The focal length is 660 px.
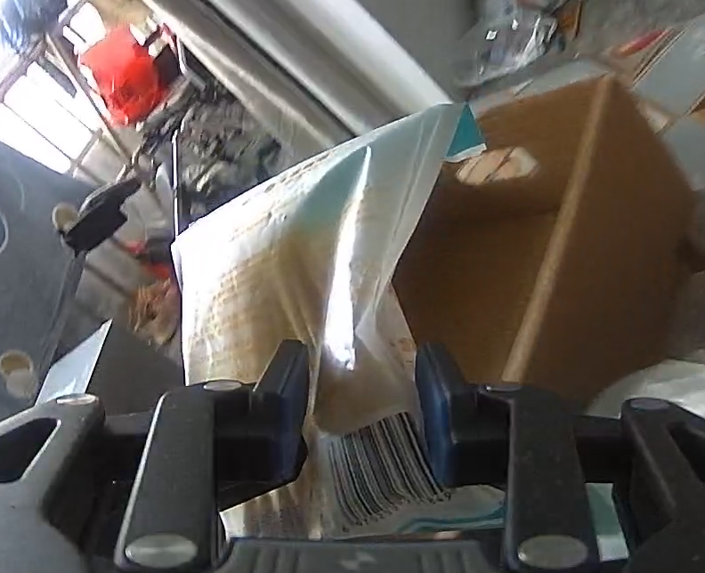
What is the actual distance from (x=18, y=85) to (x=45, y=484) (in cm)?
290.6

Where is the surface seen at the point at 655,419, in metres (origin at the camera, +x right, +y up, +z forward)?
(0.042, -0.020, 0.085)

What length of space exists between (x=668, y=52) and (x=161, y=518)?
0.62 metres

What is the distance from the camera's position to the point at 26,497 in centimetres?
6.7

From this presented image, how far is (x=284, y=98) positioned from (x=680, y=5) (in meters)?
1.12

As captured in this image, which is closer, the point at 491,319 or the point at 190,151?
the point at 491,319

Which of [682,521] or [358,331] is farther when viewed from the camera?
[358,331]

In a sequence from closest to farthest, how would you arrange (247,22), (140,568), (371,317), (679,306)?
(140,568)
(371,317)
(679,306)
(247,22)

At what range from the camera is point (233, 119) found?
2.13 metres

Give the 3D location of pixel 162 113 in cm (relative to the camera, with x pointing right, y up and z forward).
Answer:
(-64.3, 57.2, 213.0)

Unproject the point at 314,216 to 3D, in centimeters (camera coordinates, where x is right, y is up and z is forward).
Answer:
(-0.9, 1.6, 15.5)

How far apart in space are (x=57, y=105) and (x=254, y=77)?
127.5cm

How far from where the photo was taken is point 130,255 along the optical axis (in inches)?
101.26

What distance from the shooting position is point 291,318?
151 millimetres

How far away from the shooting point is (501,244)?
56.9 cm

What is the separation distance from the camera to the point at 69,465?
77 mm

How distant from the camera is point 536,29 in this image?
164.0cm

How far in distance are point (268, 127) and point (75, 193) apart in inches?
39.71

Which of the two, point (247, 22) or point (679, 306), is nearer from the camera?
point (679, 306)

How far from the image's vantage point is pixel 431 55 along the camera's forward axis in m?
1.75

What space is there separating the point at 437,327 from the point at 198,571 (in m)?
0.52

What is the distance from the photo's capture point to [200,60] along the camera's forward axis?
1.85 m

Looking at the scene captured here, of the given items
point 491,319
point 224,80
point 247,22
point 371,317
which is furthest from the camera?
point 224,80
